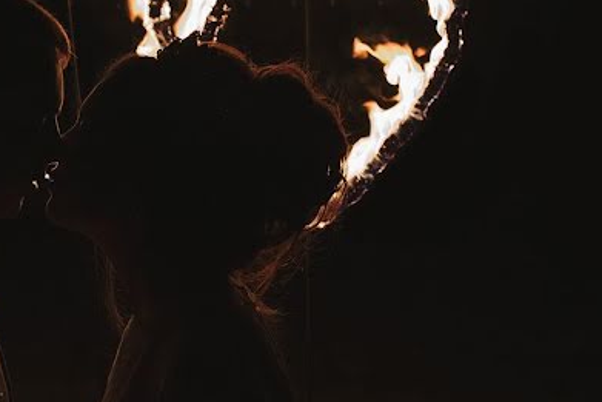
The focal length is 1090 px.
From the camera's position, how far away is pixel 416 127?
356cm

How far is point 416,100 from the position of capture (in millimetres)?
3637

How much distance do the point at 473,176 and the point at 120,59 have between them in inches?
525

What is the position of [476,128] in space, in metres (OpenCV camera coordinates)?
(2.43, -1.00, 15.52)

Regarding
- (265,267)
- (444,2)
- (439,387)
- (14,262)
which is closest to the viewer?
(265,267)

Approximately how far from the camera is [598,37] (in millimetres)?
15540

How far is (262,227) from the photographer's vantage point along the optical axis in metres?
2.27

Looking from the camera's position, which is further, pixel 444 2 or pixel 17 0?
pixel 444 2

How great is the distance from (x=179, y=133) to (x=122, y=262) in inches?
13.0

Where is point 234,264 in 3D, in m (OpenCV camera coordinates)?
(-0.14, 0.13, 2.27)

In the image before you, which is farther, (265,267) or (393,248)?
(393,248)

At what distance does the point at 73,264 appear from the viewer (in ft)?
45.0

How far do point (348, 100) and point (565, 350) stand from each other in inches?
274

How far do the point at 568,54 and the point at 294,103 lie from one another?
13914mm

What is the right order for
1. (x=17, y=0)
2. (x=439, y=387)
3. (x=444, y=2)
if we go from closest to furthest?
1. (x=17, y=0)
2. (x=444, y=2)
3. (x=439, y=387)

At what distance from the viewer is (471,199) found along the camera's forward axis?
1514 centimetres

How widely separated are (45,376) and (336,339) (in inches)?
116

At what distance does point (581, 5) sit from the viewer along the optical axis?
15586mm

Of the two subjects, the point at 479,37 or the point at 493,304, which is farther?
the point at 479,37

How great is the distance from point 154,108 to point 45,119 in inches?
8.6

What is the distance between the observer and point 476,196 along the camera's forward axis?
15.2m

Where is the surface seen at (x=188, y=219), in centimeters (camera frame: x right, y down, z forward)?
(-23, 4, 221)

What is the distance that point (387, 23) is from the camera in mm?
15704
